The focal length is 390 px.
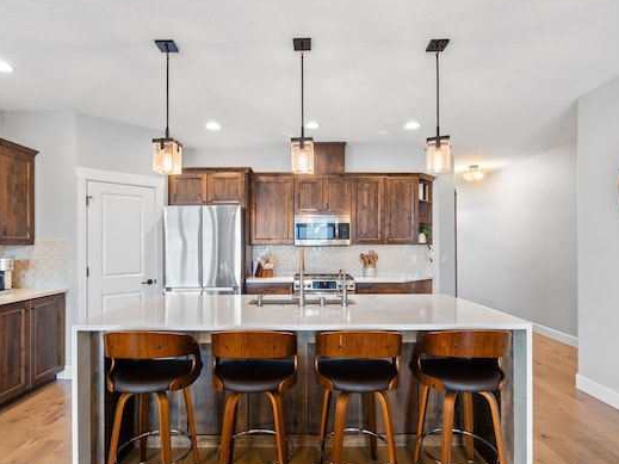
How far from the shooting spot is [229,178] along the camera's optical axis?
4882mm

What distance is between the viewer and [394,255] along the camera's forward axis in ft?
17.7

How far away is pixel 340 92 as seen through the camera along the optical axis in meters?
3.46

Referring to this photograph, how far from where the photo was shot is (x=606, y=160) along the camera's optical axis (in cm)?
332

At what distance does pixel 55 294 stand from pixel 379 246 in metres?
3.86

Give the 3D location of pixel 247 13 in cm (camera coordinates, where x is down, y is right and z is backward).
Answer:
(-128, -37, -228)

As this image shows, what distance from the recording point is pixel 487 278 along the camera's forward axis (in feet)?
22.6

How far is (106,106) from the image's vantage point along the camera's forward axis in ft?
12.4

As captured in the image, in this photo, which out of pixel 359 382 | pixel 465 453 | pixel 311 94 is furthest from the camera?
pixel 311 94

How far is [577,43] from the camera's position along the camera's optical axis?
8.72 feet

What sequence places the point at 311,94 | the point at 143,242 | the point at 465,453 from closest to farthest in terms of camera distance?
1. the point at 465,453
2. the point at 311,94
3. the point at 143,242

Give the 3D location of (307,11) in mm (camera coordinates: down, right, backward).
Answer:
(-1281, -16, -2263)

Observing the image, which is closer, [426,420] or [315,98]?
[426,420]

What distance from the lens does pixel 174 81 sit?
3.22 metres

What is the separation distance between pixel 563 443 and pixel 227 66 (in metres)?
3.57

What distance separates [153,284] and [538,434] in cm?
396

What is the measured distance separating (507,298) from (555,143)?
8.38 ft

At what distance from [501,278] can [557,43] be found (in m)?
4.58

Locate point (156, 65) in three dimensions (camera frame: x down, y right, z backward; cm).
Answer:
(-126, -116, -292)

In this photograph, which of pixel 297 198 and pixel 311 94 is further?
pixel 297 198

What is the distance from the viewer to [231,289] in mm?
4453

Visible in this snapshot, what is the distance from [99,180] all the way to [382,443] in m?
3.68

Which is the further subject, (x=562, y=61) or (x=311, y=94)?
(x=311, y=94)
